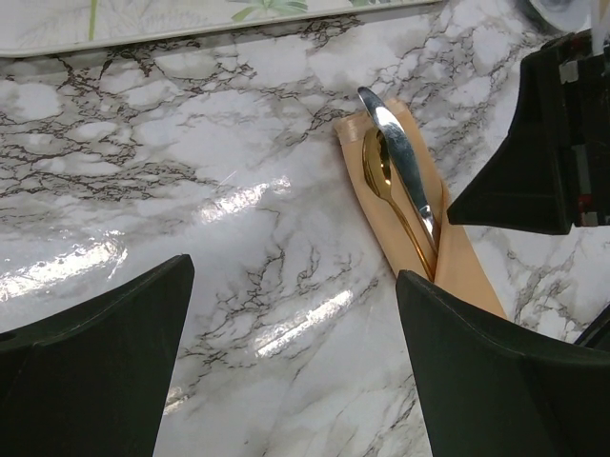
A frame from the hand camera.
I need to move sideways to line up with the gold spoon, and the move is 59 mm to the right.
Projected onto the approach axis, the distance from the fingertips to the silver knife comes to 162 mm.
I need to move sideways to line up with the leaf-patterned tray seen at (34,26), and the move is 145 mm to the left.
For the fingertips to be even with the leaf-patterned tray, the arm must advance 138 mm.
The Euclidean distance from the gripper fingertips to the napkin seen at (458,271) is 201 mm.
